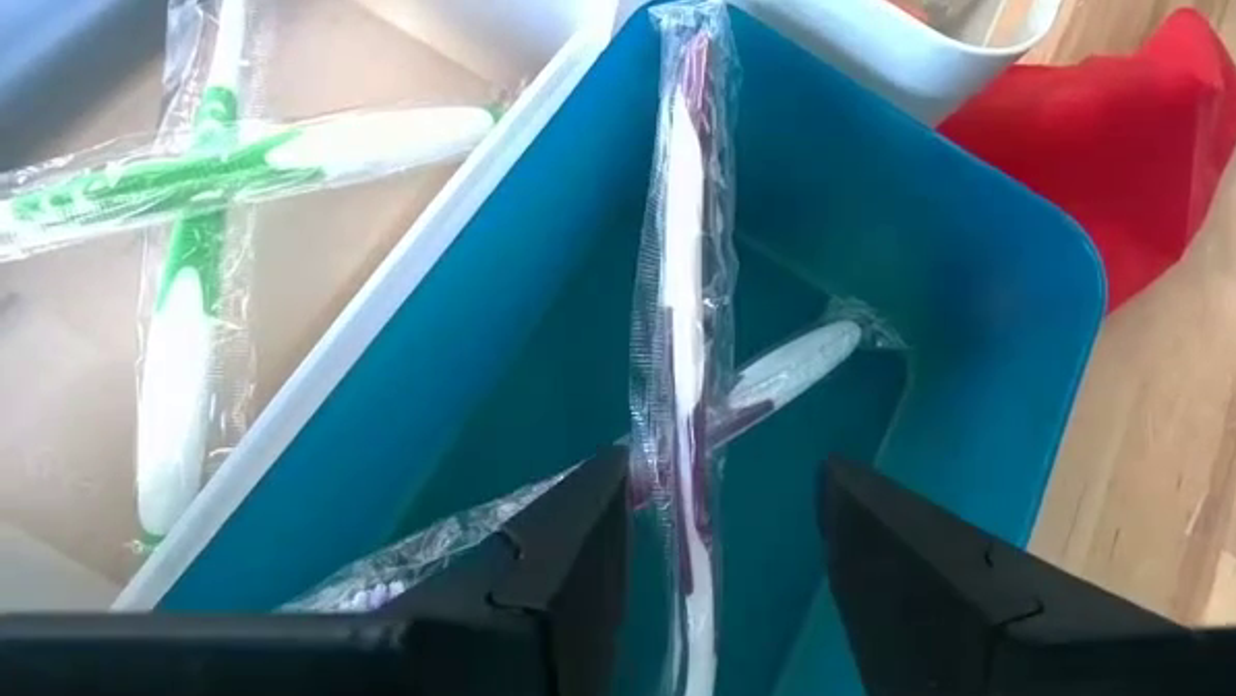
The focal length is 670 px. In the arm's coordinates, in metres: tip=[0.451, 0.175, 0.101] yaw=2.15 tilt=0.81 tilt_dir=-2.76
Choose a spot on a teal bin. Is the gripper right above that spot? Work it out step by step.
Teal bin: at (974, 266)
Spot straight below the gripper: (685, 531)
Error right in the picture ≈ 0.077 m
Error up in the picture ≈ 0.072 m
Picture right, in the arm's axes = (cos(yaw), sin(yaw)) = (cos(2.15), sin(2.15)) = (-0.547, 0.837)
Picture up, in the arm's axes = (-sin(yaw), cos(yaw)) = (-0.837, -0.547)
Move = error right × picture right + error up × picture up = 0.077 × (-0.547, 0.837) + 0.072 × (-0.837, -0.547) = (-0.102, 0.025) m
Goal = tip + move = (0.451, 0.175) + (-0.102, 0.025) = (0.349, 0.200) m
Distance to move = √((-0.102)² + 0.025²) = 0.105 m
Lined up (within 0.02 m)? 0.105 ≥ 0.02, so no
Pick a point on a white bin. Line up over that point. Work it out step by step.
White bin: at (425, 266)
Spot straight below the gripper: (685, 531)
Error right in the picture ≈ -0.054 m
Error up in the picture ≈ 0.040 m
Picture right, in the arm's axes = (cos(yaw), sin(yaw)) = (cos(2.15), sin(2.15)) = (-0.547, 0.837)
Picture up, in the arm's axes = (-sin(yaw), cos(yaw)) = (-0.837, -0.547)
Move = error right × picture right + error up × picture up = -0.054 × (-0.547, 0.837) + 0.040 × (-0.837, -0.547) = (-0.004, -0.067) m
Goal = tip + move = (0.451, 0.175) + (-0.004, -0.067) = (0.447, 0.108) m
Distance to move = √((-0.004)² + (-0.067)²) = 0.067 m
Lined up before the move (within 0.02 m)? 0.067 ≥ 0.02, so no
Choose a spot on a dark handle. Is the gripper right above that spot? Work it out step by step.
Dark handle: at (680, 307)
Spot straight below the gripper: (685, 531)
Error right in the picture ≈ -0.005 m
Error up in the picture ≈ 0.042 m
Picture right, in the arm's axes = (cos(yaw), sin(yaw)) = (cos(2.15), sin(2.15)) = (-0.547, 0.837)
Picture up, in the arm's axes = (-sin(yaw), cos(yaw)) = (-0.837, -0.547)
Move = error right × picture right + error up × picture up = -0.005 × (-0.547, 0.837) + 0.042 × (-0.837, -0.547) = (-0.032, -0.027) m
Goal = tip + move = (0.451, 0.175) + (-0.032, -0.027) = (0.419, 0.148) m
Distance to move = √((-0.032)² + (-0.027)²) = 0.042 m
Lined up (within 0.02 m)? 0.042 ≥ 0.02, so no
